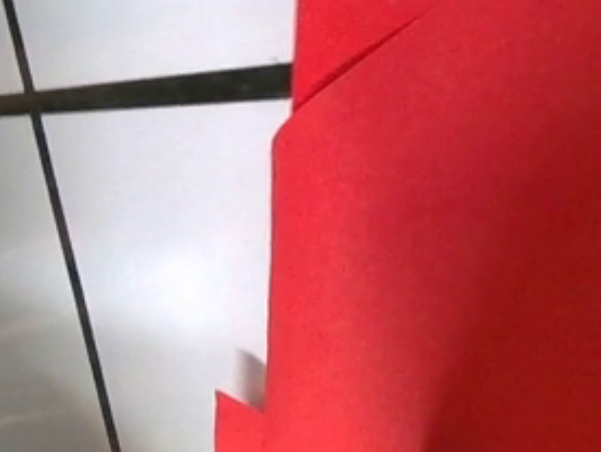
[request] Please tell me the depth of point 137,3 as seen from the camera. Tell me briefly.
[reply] Looks like 0.114 m.
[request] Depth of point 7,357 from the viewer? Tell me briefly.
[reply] It's about 0.189 m away.
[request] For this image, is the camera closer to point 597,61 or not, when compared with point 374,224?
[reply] Yep
